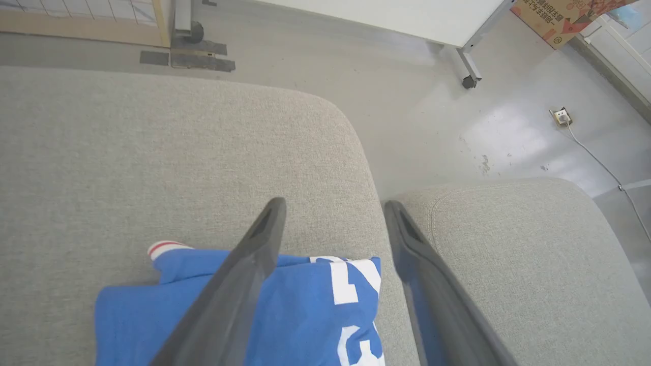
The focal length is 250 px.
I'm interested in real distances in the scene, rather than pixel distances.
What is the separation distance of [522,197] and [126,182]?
551mm

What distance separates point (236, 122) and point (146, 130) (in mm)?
91

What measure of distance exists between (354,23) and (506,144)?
807 mm

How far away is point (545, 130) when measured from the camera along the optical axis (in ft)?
3.858

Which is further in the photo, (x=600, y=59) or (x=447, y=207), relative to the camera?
(x=600, y=59)

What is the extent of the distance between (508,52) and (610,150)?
767mm

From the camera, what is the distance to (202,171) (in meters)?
0.253

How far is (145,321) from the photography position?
0.544 ft

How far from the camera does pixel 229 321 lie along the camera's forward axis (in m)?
0.063

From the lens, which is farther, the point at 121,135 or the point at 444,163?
the point at 444,163

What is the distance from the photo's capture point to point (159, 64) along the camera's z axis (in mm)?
684

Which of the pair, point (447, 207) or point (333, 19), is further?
point (333, 19)

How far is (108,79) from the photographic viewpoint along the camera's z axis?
0.270 meters

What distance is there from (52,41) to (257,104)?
743mm

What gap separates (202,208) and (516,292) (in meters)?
0.417

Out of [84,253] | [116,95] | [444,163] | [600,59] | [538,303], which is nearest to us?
[84,253]

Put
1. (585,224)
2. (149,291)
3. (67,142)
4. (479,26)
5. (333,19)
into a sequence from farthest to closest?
(479,26)
(333,19)
(585,224)
(67,142)
(149,291)

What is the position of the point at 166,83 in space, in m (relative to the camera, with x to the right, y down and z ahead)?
(-0.190, -0.117, 0.292)

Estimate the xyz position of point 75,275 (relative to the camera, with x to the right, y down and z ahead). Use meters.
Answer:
(-0.192, 0.072, 0.183)

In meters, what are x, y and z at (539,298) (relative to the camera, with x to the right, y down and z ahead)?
(0.301, 0.166, 0.347)

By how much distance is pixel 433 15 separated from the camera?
3.310 feet

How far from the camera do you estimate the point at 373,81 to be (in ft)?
3.112

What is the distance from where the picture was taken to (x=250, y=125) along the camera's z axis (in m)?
0.301
